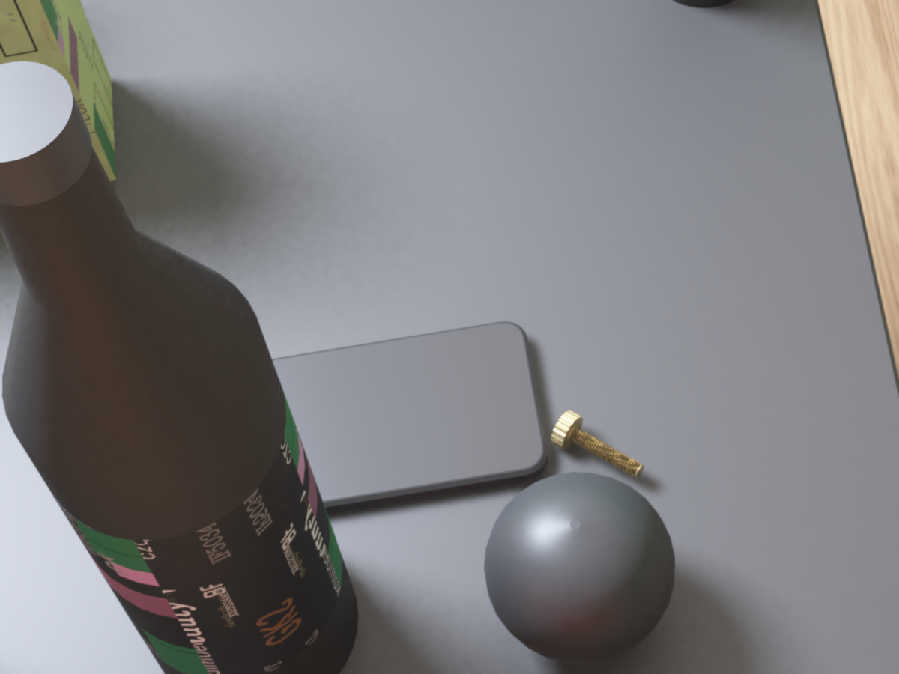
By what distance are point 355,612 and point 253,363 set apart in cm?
18.3

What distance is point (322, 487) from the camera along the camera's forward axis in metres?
0.701

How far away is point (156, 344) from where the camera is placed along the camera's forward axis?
487 mm

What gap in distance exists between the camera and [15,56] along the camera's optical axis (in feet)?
2.386

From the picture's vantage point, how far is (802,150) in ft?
2.530

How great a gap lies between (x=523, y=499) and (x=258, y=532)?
0.373 ft

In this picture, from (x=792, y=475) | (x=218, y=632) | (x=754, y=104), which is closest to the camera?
(x=218, y=632)

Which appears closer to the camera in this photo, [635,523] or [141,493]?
[141,493]

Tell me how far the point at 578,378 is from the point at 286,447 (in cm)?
19.8

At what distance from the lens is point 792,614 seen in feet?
2.174

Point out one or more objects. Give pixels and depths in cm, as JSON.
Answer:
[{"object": "bottle", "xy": [159, 416], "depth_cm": 49.6}, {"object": "bolt", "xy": [574, 434], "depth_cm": 70.0}]

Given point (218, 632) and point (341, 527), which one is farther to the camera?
point (341, 527)

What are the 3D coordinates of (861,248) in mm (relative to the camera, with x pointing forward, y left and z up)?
(743, -166, 36)

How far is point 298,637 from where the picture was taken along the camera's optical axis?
62.2cm

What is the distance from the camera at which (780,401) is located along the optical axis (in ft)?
2.327

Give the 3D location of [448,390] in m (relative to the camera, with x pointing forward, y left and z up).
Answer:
(0.718, 0.000, -0.021)

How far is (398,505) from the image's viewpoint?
2.305 feet

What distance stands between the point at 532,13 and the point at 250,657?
1.134ft
